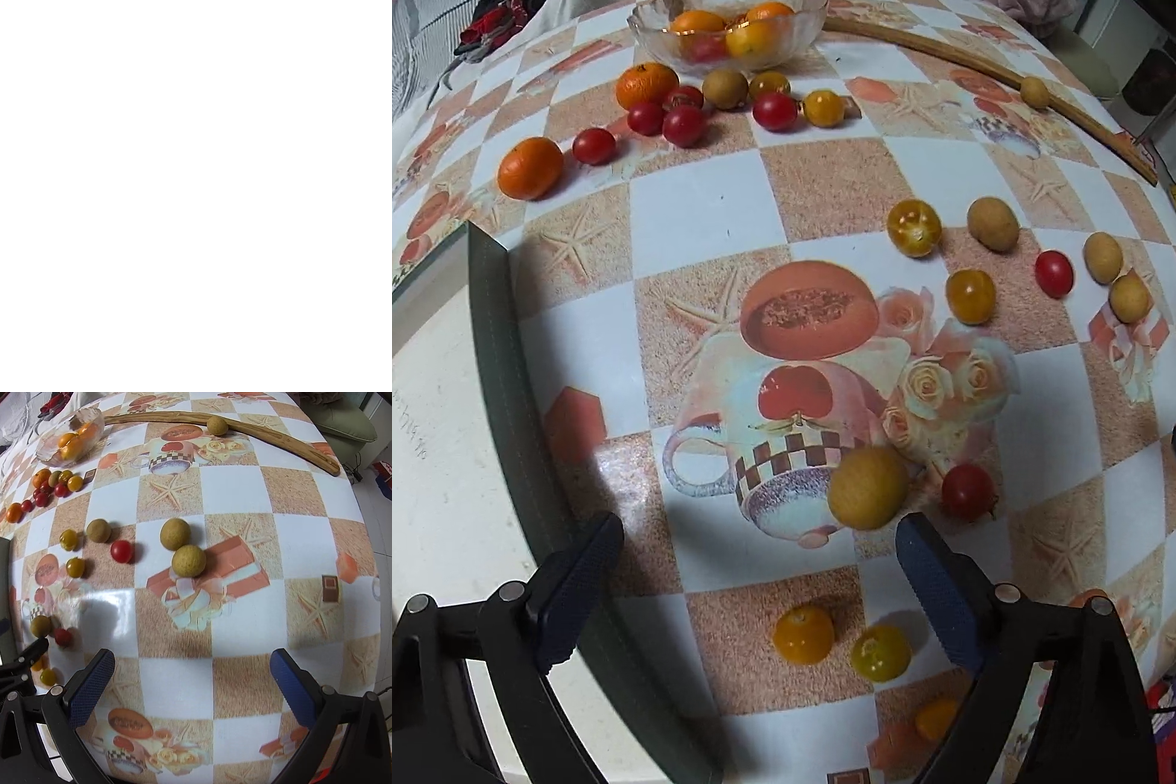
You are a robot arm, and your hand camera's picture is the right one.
Along the viewing direction, how far away is the longan at <867, 487>, in cm? -> ~10.7 centimetres
Which is farther away in this picture, pixel <768, 301> or the red tomato at <967, 491>? -> pixel <768, 301>
In this picture, how far from the camera is pixel <837, 235>, in cm? -> ~14.6 centimetres
camera to pixel <933, 394> distance pls
In cm, please. -> ~13.3 centimetres
distance the red tomato at <967, 491> and pixel <457, 268>
In cm, please. -> ~25.4 centimetres
What's the distance from my viewpoint to pixel <457, 268>, in cm? -> ~13.2 centimetres
